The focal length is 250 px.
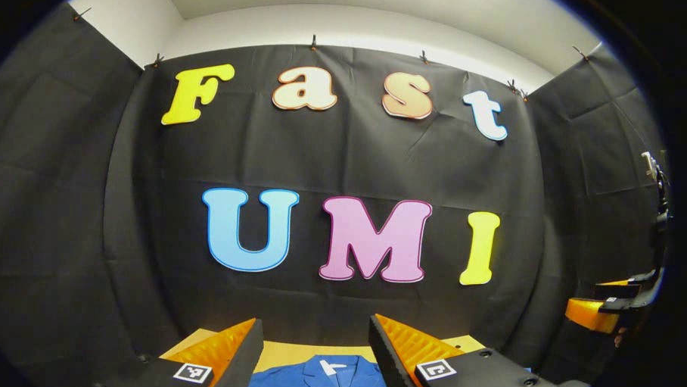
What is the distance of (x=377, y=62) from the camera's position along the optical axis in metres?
0.87

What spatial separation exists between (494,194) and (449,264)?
0.36 m

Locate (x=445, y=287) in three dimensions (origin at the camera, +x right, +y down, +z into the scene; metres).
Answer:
(0.380, 0.368, 0.759)

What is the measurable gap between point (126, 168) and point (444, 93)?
133.9 cm

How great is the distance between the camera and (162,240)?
27.90 inches

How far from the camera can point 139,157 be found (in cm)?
71.3

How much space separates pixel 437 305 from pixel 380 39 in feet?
4.28

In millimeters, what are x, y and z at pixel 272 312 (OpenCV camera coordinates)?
(-243, 475, 729)

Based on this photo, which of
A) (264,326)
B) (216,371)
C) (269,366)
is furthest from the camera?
(264,326)

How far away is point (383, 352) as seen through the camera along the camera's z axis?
0.323 feet

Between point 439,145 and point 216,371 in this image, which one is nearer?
point 216,371

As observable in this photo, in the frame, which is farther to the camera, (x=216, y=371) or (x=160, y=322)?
(x=160, y=322)

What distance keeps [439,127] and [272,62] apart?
705 mm

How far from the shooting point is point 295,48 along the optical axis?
0.85m

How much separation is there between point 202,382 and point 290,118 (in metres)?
0.85

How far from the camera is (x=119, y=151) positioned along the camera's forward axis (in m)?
0.66

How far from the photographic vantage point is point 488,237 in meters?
0.79

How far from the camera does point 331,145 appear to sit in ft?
2.61

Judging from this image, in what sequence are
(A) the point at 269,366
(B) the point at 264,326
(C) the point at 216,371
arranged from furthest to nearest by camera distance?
1. (B) the point at 264,326
2. (A) the point at 269,366
3. (C) the point at 216,371

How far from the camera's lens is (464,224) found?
783 mm

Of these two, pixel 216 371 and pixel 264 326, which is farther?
pixel 264 326

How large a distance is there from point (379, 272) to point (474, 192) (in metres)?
0.48

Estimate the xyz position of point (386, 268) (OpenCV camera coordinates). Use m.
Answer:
(0.148, 0.279, 0.763)
